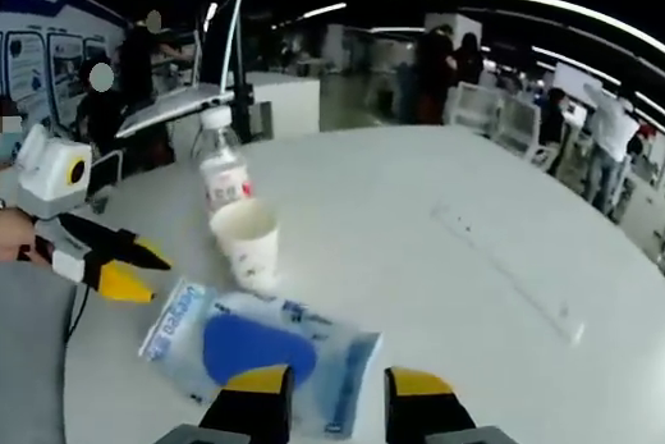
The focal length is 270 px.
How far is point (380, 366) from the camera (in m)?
0.23
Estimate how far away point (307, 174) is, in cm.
50.5
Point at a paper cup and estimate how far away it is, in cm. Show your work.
Pixel: (244, 225)
Edges: (234, 203), (273, 286)
Size in pixels = sqrt((273 - 234)^2 + (286 - 203)^2) = 92 px
Actual size ≈ 10.0 cm
Depth = focal length * actual size / size in pixels = 270 * 10.0 / 92 = 29.3 cm
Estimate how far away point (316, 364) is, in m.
0.22
